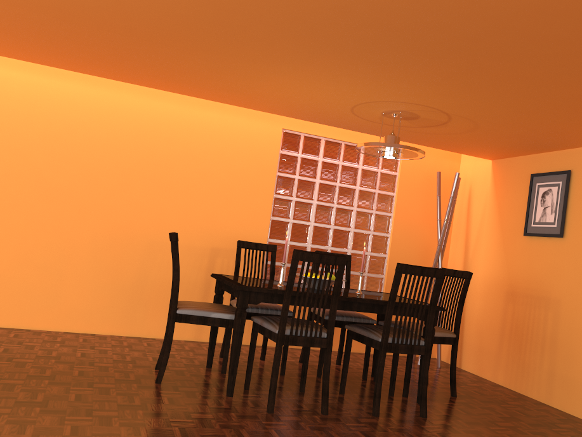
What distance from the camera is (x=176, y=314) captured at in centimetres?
300

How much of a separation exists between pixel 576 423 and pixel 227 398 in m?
2.08

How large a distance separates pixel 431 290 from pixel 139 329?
2.47 metres

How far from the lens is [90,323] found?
3.99 metres

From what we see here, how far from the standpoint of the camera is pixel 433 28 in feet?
7.12

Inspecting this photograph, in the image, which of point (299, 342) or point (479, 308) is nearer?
point (299, 342)

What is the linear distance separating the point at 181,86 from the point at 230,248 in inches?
52.1

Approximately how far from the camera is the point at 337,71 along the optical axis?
284cm

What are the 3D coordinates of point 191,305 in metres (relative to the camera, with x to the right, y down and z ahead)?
(-0.54, 0.48, 3.09)

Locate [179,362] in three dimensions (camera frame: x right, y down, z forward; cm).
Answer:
(-70, 90, 349)

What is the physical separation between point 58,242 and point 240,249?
128cm

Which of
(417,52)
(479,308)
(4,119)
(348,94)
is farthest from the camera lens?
(479,308)

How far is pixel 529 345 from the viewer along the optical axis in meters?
3.91

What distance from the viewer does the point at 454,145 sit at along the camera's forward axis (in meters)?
4.20

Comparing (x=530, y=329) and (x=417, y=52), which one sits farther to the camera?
(x=530, y=329)

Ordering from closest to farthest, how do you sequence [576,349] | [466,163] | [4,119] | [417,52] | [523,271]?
[417,52], [576,349], [4,119], [523,271], [466,163]

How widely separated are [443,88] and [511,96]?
0.34 meters

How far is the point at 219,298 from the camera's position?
136 inches

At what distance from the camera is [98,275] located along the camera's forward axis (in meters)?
4.01

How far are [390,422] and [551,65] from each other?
1.83m

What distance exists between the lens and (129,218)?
13.4 ft

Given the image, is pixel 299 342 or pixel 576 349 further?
pixel 576 349

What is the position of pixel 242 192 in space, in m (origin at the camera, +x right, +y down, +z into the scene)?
(-0.38, -0.20, 4.35)
